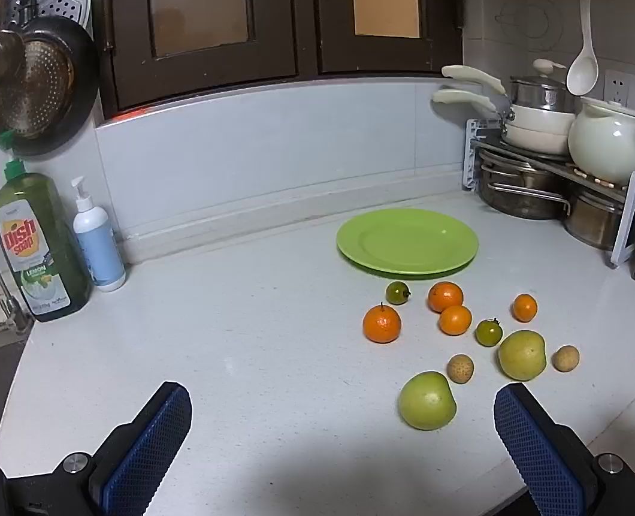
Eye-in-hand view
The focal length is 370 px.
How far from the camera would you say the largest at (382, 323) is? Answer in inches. 14.9 in.
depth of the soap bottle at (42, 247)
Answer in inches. 16.9 in.
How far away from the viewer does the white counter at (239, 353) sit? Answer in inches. 15.6 in.
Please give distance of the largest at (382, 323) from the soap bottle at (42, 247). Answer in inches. 19.0 in.
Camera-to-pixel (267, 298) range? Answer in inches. 19.2 in.
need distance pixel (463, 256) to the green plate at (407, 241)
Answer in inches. 4.1 in.
